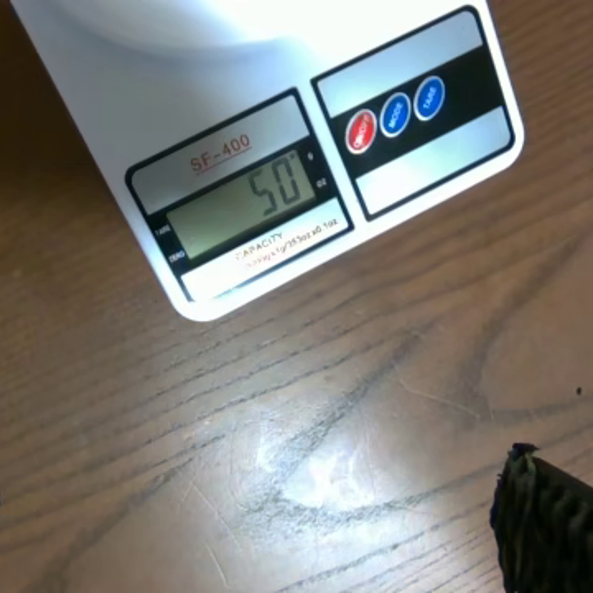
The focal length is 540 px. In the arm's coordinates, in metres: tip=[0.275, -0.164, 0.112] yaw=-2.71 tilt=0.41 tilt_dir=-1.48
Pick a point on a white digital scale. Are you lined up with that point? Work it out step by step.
White digital scale: pixel (289, 121)
Spot straight below the gripper: (205, 360)
Gap right in the image: about 0.027 m
Gap up in the image: about 0.089 m
Image right, in the arm's axes = (cos(yaw), sin(yaw)) = (cos(-2.71), sin(-2.71)) = (-0.908, -0.418)
Image up, in the arm's axes = (-sin(yaw), cos(yaw)) = (0.418, -0.908)
Move = gap right * image right + gap up * image up = 0.027 * (-0.908, -0.418) + 0.089 * (0.418, -0.908) = (0.013, -0.092) m
New position = tip + move = (0.275, -0.164) + (0.013, -0.092) = (0.288, -0.256) m
Length of the move = sqrt(0.013^2 + (-0.092)^2) = 0.093 m
Lined up (within 0.02 m)? 0.093 >= 0.02, so no
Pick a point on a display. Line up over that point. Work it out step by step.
Display: pixel (270, 191)
Spot straight below the gripper: (205, 360)
Gap right in the image: about 0.022 m
Gap up in the image: about 0.065 m
Image right, in the arm's axes = (cos(yaw), sin(yaw)) = (cos(-2.71), sin(-2.71)) = (-0.908, -0.418)
Image up, in the arm's axes = (-sin(yaw), cos(yaw)) = (0.418, -0.908)
Move = gap right * image right + gap up * image up = 0.022 * (-0.908, -0.418) + 0.065 * (0.418, -0.908) = (0.007, -0.068) m
New position = tip + move = (0.275, -0.164) + (0.007, -0.068) = (0.282, -0.232) m
Length of the move = sqrt(0.007^2 + (-0.068)^2) = 0.068 m
Lined up to begin with (within 0.02 m)? 0.068 >= 0.02, so no
